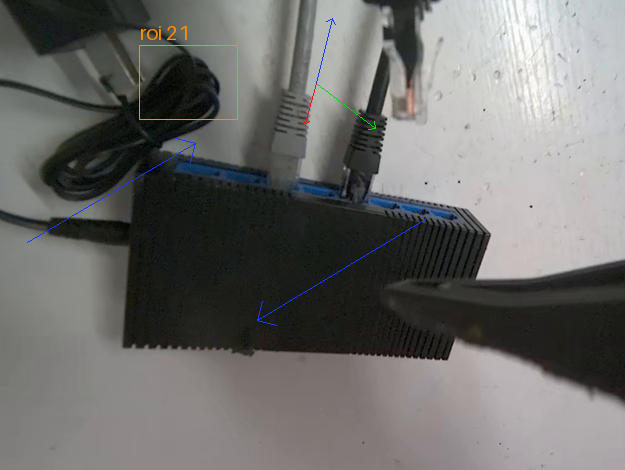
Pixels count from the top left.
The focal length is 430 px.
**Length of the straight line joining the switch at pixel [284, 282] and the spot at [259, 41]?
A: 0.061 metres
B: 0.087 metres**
B: 0.087 metres

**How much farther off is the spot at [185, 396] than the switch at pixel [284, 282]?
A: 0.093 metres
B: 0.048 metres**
B: 0.048 metres

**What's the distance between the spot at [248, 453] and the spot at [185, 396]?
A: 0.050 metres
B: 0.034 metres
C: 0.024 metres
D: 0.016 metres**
A: 0.050 metres

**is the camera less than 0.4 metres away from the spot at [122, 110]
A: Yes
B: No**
A: Yes

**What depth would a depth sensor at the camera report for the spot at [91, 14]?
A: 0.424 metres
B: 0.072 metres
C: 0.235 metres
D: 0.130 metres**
D: 0.130 metres

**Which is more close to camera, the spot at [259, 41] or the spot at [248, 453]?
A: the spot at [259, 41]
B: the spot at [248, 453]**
A: the spot at [259, 41]

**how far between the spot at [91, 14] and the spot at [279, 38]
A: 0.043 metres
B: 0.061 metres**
B: 0.061 metres

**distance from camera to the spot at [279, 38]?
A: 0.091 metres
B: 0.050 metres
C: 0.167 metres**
C: 0.167 metres

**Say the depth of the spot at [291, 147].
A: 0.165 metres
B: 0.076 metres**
A: 0.165 metres

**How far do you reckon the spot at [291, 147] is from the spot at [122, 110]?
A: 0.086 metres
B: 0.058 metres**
B: 0.058 metres

